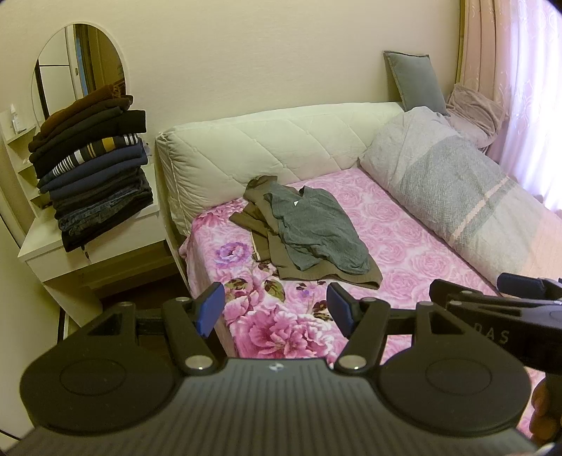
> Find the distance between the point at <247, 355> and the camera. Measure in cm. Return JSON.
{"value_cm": 51.9}
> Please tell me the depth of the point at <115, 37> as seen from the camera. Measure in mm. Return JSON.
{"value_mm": 616}
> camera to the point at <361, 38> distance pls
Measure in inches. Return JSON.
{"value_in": 39.4}
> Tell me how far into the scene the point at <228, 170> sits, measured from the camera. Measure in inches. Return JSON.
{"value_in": 36.2}
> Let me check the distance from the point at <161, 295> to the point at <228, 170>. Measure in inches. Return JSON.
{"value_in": 30.5}
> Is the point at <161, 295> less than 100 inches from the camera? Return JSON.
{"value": true}
